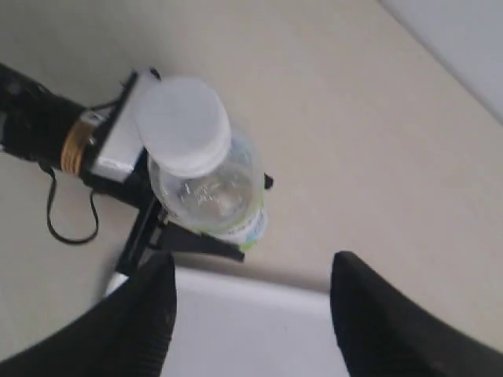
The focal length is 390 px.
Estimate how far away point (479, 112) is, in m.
0.413
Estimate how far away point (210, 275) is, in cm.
36.3
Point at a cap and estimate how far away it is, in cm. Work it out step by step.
Position in the image: (182, 126)
Endpoints: (161, 81), (207, 173)
Apparent size = √((207 - 161)² + (173 - 81)²) = 103 px
Actual size ≈ 4.4 cm
Distance from the camera = focal length × actual size / apparent size = 390 × 4.4 / 103 = 16.7 cm
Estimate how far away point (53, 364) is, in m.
0.064
